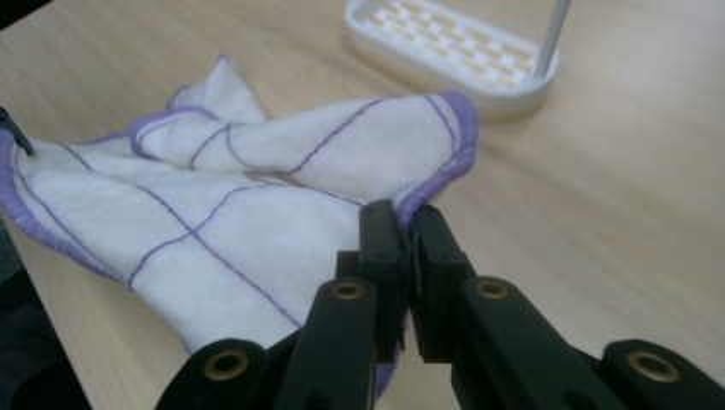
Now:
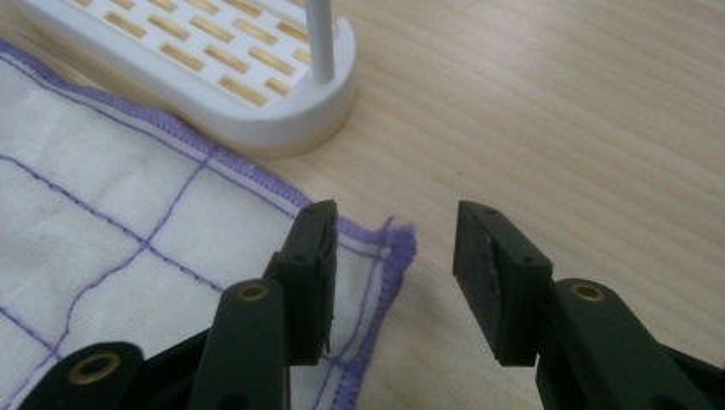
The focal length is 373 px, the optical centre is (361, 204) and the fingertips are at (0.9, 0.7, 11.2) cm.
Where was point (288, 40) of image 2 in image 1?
[508, 56]
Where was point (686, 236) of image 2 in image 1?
out of view
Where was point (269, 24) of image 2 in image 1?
[497, 47]
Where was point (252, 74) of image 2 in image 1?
[489, 73]
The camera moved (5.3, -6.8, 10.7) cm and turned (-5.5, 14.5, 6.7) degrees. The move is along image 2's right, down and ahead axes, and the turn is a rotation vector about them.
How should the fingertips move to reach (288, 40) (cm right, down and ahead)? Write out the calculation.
Match in image 1: (508, 56)
Lens distortion: small
Corrected for the turn = (508, 56) rotated by (5.5, -14.5, -6.7) degrees = (391, 12)
Shift in x = 391 - 288 = 103 px
Pixels from centre = 391 - 361 = 30 px
Depth = (focal length · move right - pixels from centre · move ahead) / shift = (373 · 5.3 - 30 · 10.7) / 103 = (1976.9 - 321) / 103 = 1655.9 / 103 = 16.1 cm
Right of the camera = (x - centre x) · depth / focal length = (288 - 361) · 16.1 / 373 = -3.2 cm
Down from the camera = (y - centre y) · depth / focal length = (40 - 204) · 16.1 / 373 = -7.1 cm
From the fingertips = (right, down, depth) - fingertips = (-3.2, -7.1, 16.1) - (0.9, 0.7, 11.2) = (-4.1, -7.8, 4.9) cm
Would closing now pinch that exact spot? no
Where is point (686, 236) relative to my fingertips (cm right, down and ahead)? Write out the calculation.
Match in image 1: out of view, so can't triangulate
Estimated depth ≈ 14.0 cm
Right of the camera = (x - centre x) · depth / focal length = (686 - 361) · 14.0 / 373 = 12.2 cm
Down from the camera = (y - centre y) · depth / focal length = (236 - 204) · 14.0 / 373 = 1.2 cm
From the fingertips = (right, down, depth) - fingertips = (12.2, 1.2, 14.0) - (0.9, 0.7, 11.2) = (11.3, 0.5, 2.8) cm
Would closing now pinch that exact spot? no
